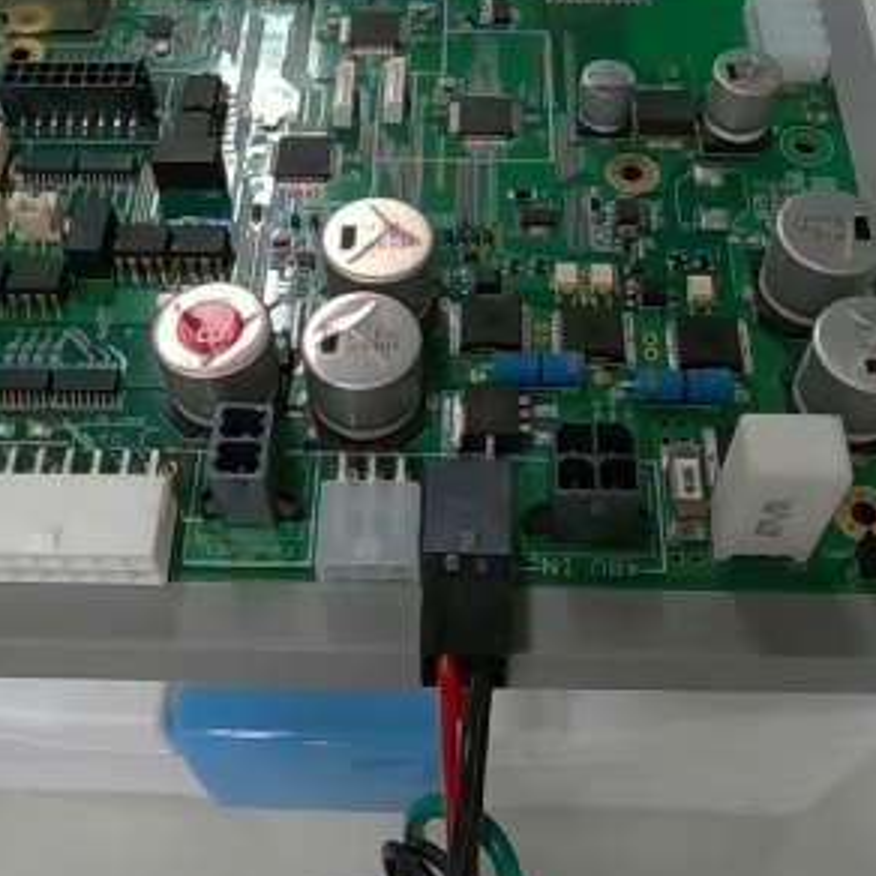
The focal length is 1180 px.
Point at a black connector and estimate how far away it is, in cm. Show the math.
Position in the image: (469, 595)
Edge pixels: (466, 460), (466, 658)
Span in pixels = 658 - 460 = 198 px
Actual span ≈ 2.8 cm
Distance = focal length × actual span / span in pixels = 1180 × 2.8 / 198 = 16.7 cm
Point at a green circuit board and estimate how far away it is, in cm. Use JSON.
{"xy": [649, 235], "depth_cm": 20.5}
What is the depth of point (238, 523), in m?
0.175
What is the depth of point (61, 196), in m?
0.208
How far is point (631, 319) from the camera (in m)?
0.195
